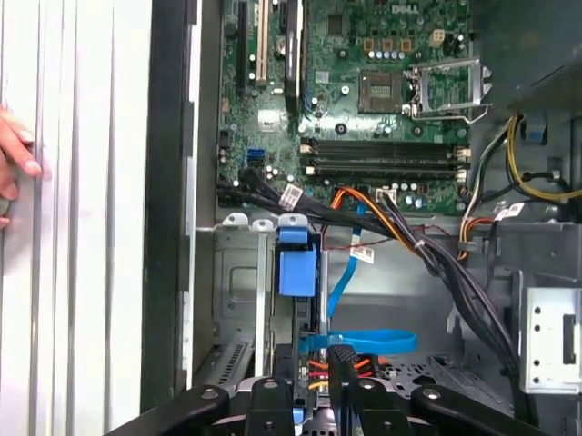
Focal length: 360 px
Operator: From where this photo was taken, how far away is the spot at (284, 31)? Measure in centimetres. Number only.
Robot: 35.6
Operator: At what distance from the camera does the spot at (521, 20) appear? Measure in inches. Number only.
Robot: 11.2
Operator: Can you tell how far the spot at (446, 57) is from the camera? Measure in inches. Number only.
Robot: 14.0
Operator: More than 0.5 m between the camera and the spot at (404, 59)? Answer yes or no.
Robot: No
